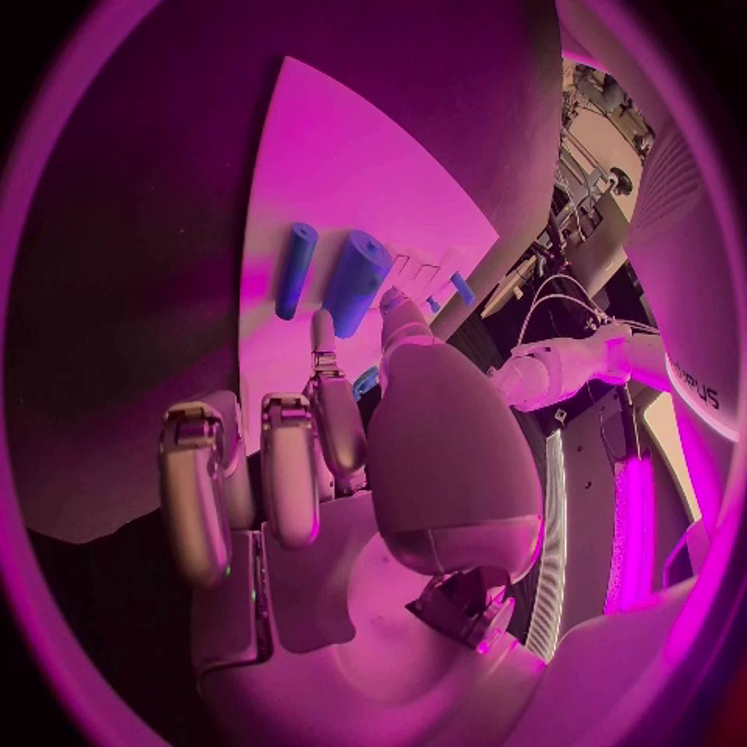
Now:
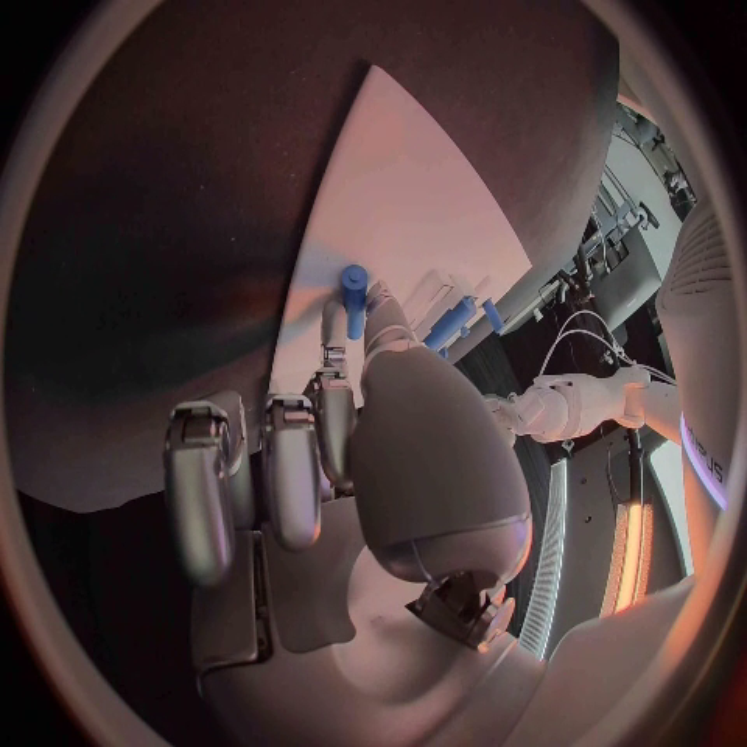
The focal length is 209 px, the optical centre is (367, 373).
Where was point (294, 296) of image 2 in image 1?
[247, 281]
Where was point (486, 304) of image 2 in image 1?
[454, 278]
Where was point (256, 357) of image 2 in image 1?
[221, 349]
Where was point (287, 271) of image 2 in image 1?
[237, 258]
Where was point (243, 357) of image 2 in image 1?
[208, 350]
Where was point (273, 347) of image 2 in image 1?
[236, 338]
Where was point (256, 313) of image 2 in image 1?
[213, 303]
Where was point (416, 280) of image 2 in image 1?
hidden
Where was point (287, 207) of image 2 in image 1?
[228, 196]
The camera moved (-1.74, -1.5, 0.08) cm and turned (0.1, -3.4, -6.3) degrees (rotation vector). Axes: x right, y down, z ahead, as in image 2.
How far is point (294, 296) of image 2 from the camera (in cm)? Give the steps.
Same point in image 1: (247, 281)
Lens distortion: too large to triangulate
Estimated depth ≈ 10.5 cm
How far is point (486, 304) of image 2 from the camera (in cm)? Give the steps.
Same point in image 1: (454, 278)
Lens distortion: too large to triangulate
Estimated depth ≈ 26.5 cm
